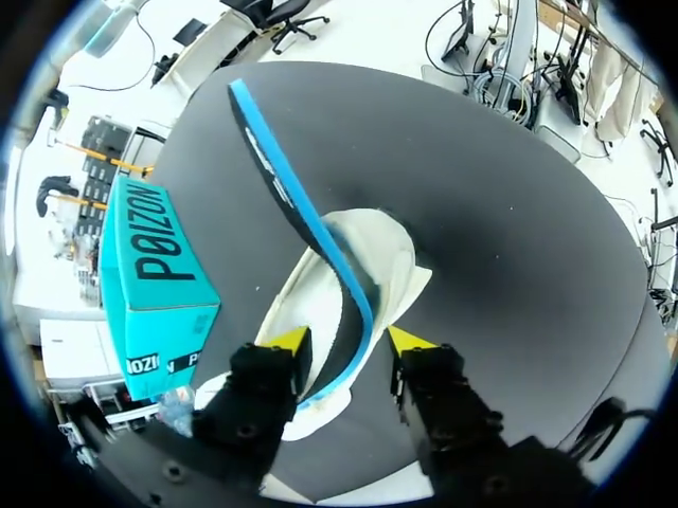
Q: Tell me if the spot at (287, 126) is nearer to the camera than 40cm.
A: Yes
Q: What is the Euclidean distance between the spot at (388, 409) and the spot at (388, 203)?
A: 22.8cm
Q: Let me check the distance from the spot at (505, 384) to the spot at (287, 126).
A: 43.6cm
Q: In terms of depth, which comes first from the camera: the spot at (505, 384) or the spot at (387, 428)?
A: The spot at (505, 384)
